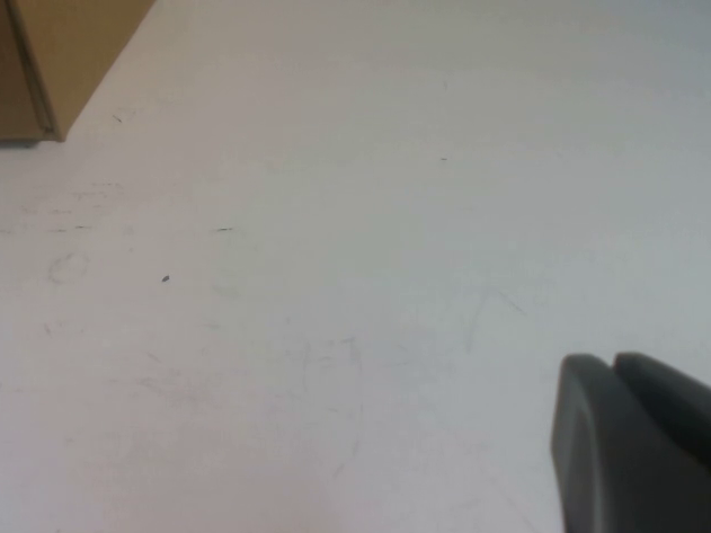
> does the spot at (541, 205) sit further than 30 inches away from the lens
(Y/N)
N
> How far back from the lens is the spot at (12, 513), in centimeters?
It's roughly 24.4 centimeters from the lens.
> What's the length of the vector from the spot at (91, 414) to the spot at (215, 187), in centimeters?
Best guess: 17.1 centimeters.
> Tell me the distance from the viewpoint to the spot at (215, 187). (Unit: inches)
It's 16.1 inches away.
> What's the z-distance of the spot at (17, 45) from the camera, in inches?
The spot at (17, 45) sits about 15.9 inches away.
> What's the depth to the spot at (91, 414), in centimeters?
27.8 centimeters, roughly.
